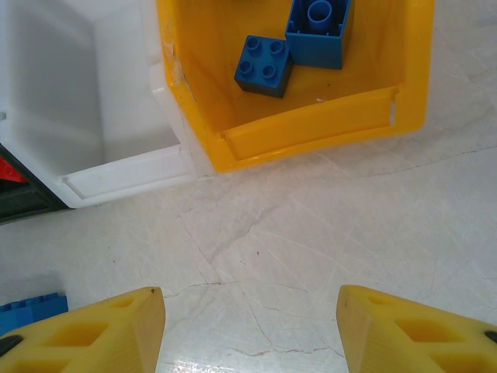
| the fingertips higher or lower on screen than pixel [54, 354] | higher |
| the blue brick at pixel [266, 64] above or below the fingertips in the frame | above |
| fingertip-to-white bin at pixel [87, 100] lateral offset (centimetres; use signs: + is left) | 13.0 |
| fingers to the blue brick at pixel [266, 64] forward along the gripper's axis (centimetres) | 14.0 |
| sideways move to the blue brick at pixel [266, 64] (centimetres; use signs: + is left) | -1.2 |
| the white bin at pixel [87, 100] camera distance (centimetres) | 24.5 |
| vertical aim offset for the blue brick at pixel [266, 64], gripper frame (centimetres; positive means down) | -5.7 |
